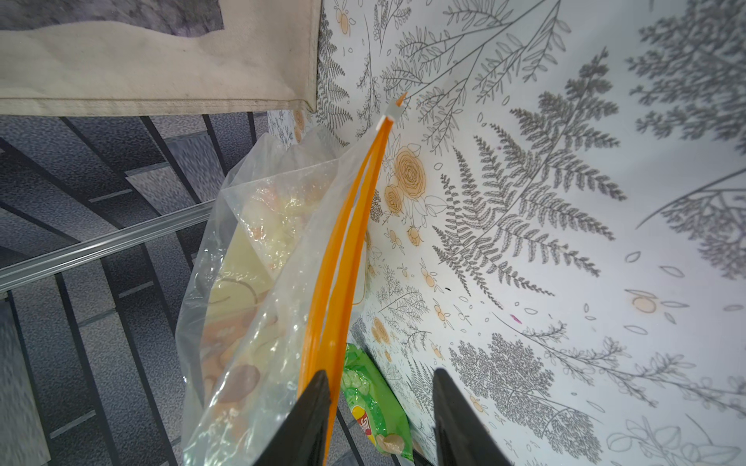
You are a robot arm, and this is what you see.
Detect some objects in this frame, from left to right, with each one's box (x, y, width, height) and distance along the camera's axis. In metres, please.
- beige fabric bag: [0, 0, 321, 116], 0.206 m
- green snack packet: [342, 344, 71, 117], 0.495 m

